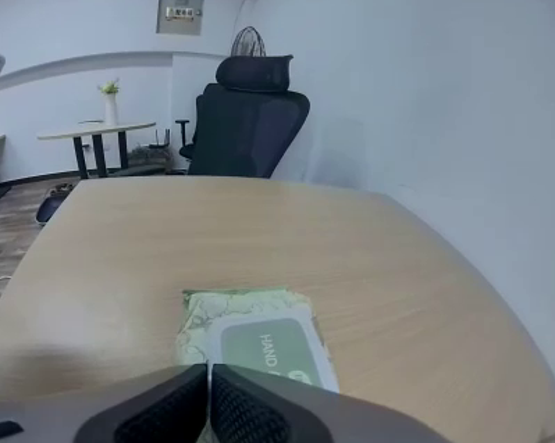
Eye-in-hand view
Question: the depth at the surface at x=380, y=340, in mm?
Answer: That's 225 millimetres.

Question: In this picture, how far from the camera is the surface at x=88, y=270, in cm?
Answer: The camera is 17.7 centimetres from the surface at x=88, y=270.

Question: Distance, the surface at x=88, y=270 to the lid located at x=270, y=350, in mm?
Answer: Best guess: 231 millimetres.

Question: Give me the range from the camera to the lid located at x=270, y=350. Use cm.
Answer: Close to 11.6 centimetres.

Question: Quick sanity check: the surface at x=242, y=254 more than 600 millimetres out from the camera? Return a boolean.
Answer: false

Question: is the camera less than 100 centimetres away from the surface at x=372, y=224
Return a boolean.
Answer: true

